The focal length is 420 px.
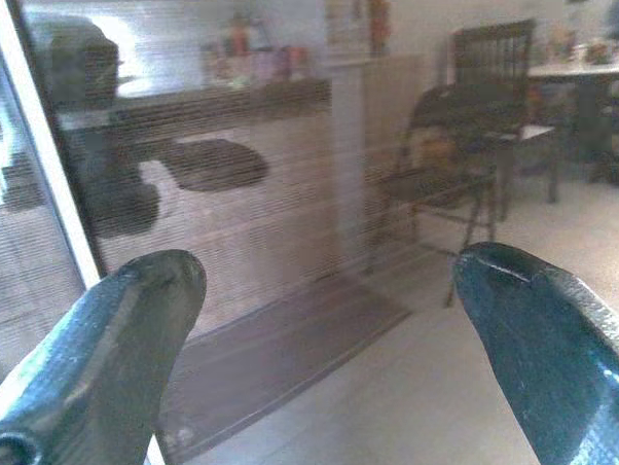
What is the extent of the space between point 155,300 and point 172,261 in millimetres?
13

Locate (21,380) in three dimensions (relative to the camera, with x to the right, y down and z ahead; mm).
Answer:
(-40, 20, 58)

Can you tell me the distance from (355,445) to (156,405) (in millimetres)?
854

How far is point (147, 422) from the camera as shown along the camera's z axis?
7.4cm

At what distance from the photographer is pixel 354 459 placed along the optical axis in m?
0.832

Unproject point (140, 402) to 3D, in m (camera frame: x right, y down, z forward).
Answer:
(-0.028, 0.028, 0.070)

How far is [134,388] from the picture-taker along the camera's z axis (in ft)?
0.222

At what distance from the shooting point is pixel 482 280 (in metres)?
0.086

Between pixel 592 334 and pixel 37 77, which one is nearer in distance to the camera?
pixel 592 334

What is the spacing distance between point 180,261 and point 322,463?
0.866m

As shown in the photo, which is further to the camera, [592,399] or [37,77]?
[37,77]

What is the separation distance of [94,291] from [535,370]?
77 millimetres

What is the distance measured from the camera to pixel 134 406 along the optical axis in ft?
0.222

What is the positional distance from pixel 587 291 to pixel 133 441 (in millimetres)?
78

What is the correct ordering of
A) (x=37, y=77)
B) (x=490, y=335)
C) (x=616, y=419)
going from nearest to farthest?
1. (x=616, y=419)
2. (x=490, y=335)
3. (x=37, y=77)

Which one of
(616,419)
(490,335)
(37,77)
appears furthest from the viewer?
(37,77)

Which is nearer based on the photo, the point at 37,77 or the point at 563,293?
the point at 563,293

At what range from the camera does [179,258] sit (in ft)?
0.297

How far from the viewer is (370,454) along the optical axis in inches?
32.79

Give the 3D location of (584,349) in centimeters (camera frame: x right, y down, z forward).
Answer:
(4.0, 1.7, 6.0)

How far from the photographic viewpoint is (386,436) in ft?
2.716

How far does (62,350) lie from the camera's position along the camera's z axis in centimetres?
6.1
